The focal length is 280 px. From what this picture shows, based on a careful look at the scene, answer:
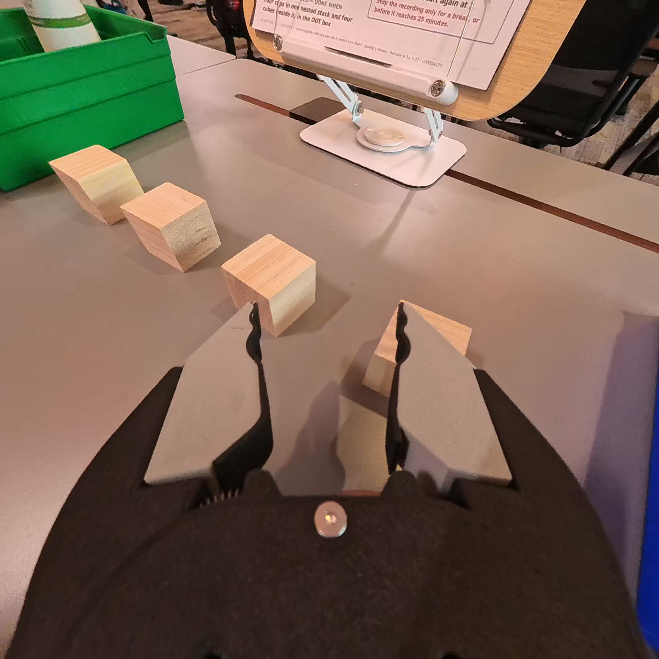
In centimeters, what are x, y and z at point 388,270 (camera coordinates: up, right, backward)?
(6.0, 6.0, -28.2)

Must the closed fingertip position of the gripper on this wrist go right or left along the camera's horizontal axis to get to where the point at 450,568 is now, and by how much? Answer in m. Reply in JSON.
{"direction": "right", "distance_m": 0.020}

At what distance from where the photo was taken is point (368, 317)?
0.816 feet

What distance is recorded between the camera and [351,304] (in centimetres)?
25.6

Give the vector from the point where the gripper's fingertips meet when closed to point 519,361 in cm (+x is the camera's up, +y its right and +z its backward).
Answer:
(-4.1, 15.9, -7.7)

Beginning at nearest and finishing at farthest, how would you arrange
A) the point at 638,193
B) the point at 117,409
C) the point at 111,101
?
the point at 117,409 → the point at 111,101 → the point at 638,193

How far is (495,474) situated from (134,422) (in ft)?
0.29

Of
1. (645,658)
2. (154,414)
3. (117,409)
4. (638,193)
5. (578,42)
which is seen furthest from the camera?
(578,42)

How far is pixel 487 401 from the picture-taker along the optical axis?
0.08 m

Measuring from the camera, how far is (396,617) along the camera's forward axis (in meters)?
0.04

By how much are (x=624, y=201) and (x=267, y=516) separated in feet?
1.84

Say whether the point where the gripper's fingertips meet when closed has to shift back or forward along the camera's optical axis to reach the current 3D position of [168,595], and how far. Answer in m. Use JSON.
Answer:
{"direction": "back", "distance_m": 0.112}

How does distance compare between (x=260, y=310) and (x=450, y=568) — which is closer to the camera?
(x=450, y=568)

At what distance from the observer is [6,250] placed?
27.3 centimetres

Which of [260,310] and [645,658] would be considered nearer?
[645,658]

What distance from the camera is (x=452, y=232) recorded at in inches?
12.62

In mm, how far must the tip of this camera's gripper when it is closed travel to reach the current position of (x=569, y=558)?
125

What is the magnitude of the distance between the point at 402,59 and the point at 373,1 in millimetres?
60

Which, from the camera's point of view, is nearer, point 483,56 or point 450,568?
point 450,568

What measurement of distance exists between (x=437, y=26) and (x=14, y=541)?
485 millimetres

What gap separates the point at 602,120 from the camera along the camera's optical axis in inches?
53.24

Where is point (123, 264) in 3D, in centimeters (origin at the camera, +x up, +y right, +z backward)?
(6.3, -20.1, -27.0)

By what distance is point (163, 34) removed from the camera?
366 mm

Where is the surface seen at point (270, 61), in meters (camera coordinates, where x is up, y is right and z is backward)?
(2.491, -0.551, -2.574)

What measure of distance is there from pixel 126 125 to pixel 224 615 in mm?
539

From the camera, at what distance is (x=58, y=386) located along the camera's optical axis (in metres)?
0.20

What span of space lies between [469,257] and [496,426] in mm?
271
